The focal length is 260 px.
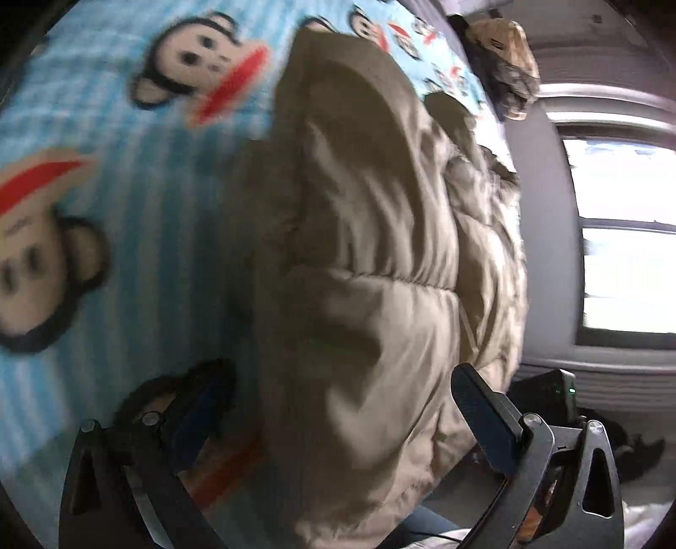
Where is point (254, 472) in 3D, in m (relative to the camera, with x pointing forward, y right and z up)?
(0.108, -0.046, -0.097)

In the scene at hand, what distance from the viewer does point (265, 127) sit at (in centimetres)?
11.6

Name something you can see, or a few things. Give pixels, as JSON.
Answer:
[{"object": "blanket", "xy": [106, 190]}, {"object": "beige jacket", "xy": [372, 262]}]

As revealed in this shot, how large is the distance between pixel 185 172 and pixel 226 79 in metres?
0.059

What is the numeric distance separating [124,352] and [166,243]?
0.151ft

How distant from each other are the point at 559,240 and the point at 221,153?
1.328 metres

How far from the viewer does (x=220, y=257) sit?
104mm

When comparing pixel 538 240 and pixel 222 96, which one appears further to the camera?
pixel 538 240

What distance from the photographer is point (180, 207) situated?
0.291 feet

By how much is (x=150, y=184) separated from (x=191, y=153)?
0.078 feet

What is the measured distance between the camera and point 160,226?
0.083m

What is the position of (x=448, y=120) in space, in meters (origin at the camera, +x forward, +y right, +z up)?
(0.179, 0.093, 0.145)

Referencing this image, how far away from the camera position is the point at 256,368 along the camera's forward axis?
0.117 m

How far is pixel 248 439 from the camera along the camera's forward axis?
0.110m

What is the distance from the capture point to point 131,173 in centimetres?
7.1

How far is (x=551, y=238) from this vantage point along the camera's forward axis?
90.6 cm

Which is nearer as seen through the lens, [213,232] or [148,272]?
[148,272]

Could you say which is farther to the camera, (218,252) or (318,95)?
(218,252)
